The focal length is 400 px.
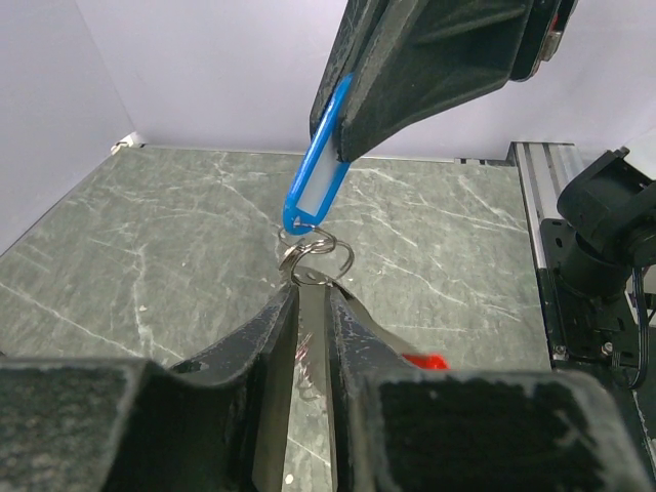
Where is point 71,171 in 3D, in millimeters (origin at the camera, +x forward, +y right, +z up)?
(687, -442, 133)

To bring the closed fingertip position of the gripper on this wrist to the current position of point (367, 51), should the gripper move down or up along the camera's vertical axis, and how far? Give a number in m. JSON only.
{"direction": "up", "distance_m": 0.069}

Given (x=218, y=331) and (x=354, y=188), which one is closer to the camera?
(x=218, y=331)

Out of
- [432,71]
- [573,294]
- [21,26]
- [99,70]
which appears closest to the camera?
[432,71]

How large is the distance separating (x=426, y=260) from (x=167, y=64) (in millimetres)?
553

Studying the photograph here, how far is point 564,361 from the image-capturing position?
38.5 centimetres

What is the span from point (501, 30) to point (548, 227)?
0.43 metres

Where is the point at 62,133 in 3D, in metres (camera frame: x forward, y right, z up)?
(0.659, -0.440, 0.191)

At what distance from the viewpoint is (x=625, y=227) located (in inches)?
12.96

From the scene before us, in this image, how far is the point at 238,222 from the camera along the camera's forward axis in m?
0.57

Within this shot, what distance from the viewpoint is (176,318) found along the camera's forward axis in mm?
463

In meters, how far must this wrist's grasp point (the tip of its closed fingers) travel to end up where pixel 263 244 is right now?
0.40

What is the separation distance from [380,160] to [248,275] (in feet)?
0.98

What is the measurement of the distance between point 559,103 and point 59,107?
78.4cm

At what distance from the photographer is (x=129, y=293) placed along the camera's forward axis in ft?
1.63

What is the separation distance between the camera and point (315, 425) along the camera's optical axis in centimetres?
36.4

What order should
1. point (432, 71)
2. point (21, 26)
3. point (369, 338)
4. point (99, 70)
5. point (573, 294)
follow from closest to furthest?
1. point (369, 338)
2. point (432, 71)
3. point (573, 294)
4. point (21, 26)
5. point (99, 70)

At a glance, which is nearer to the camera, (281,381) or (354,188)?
(281,381)

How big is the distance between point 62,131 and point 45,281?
281 millimetres

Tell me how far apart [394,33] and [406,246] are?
423mm

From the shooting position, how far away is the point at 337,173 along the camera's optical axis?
11.4 cm

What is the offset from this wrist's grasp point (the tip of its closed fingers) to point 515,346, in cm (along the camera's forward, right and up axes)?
(25.2, 18.8, -8.0)

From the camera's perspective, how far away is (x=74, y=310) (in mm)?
484

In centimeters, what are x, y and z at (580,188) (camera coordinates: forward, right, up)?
(36.3, 23.2, 5.5)

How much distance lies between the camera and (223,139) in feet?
2.53

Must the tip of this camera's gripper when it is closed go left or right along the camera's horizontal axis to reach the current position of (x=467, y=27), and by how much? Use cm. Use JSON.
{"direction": "right", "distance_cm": 4.0}

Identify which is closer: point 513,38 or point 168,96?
point 513,38
